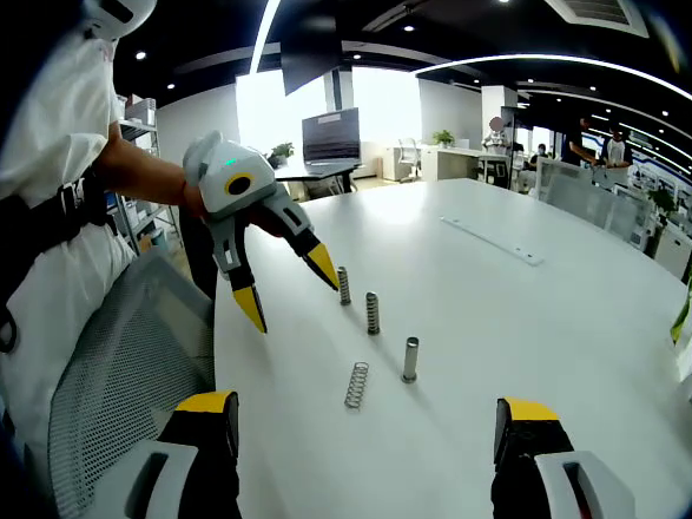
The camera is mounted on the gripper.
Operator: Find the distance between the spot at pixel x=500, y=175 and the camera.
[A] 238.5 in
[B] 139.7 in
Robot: [B]
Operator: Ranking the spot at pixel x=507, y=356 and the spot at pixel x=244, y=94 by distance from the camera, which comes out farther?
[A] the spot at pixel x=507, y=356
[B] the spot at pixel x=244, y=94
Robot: [B]
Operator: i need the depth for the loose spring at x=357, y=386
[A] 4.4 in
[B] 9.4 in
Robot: [B]
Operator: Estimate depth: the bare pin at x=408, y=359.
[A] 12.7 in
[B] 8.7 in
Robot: [B]
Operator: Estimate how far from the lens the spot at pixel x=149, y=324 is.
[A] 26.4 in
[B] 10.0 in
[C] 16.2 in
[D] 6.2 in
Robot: [B]
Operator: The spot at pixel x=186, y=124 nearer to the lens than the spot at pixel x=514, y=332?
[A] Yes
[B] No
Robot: [B]
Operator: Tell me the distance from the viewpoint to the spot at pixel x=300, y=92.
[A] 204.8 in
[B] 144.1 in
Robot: [B]
